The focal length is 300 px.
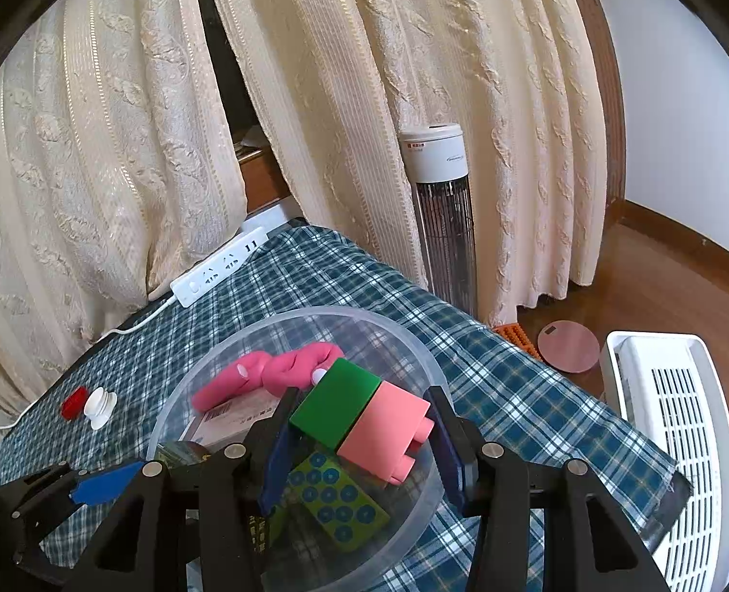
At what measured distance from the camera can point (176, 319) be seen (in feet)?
1.31

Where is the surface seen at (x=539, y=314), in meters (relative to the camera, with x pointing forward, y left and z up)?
(1.125, -0.753, -0.069)

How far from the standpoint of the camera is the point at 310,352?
0.20 meters

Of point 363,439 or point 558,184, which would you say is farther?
point 558,184

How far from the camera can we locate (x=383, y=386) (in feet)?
0.33

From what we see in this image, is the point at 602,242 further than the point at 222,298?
Yes

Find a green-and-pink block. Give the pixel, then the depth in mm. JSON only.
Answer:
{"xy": [362, 423], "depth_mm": 91}

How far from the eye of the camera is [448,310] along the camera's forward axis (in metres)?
0.25

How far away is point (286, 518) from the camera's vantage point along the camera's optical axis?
0.451ft

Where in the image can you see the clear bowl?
(415, 351)

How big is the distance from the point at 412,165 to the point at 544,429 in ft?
1.52

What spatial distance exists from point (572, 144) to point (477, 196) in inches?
20.75

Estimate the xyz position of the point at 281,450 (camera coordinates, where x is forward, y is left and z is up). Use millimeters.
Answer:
(81, 26, -47)

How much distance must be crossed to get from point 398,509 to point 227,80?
735 millimetres

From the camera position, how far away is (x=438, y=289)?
0.66m

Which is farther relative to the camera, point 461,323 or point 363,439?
point 461,323

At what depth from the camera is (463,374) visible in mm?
191

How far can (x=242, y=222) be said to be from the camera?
18.06 inches

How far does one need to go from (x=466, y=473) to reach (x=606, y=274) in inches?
66.26
